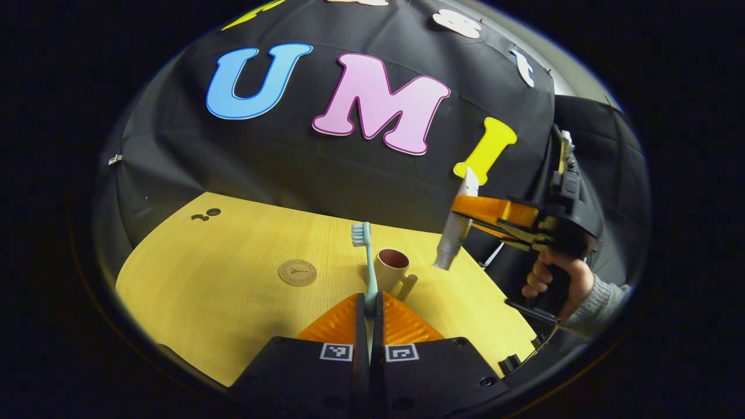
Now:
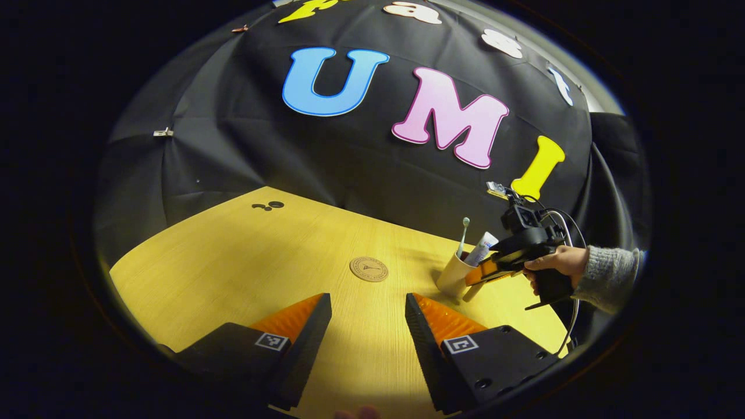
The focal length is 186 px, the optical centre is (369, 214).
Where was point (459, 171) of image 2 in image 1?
[391, 159]
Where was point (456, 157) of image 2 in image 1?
[386, 145]
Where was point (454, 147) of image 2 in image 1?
[384, 135]
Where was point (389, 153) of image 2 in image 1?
[313, 148]
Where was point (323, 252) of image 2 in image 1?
[252, 259]
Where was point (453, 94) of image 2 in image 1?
[382, 78]
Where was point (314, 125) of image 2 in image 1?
[239, 129]
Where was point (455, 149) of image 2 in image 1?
[384, 137]
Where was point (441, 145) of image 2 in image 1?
[368, 135]
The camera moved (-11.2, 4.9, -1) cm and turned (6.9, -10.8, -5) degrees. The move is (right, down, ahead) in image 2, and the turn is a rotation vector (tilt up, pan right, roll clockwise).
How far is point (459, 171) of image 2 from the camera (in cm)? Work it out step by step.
In image 1: (391, 159)
Lens distortion: too large to triangulate
Depth by eye ~ 55.6 cm
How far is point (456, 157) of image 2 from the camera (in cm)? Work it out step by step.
In image 1: (386, 145)
Lens distortion: too large to triangulate
Depth by eye ~ 53.2 cm
